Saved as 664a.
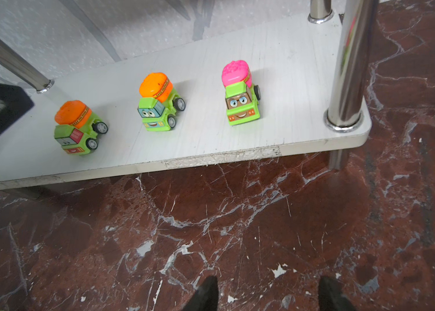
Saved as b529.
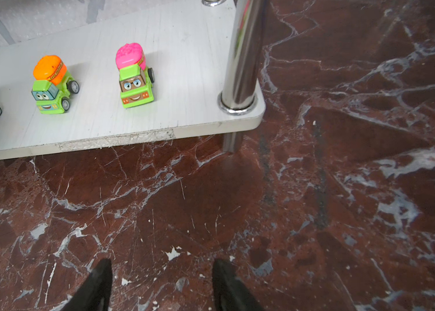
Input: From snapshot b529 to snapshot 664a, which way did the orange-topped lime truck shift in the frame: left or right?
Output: right
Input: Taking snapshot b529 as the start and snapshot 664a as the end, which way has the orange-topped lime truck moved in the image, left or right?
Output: right
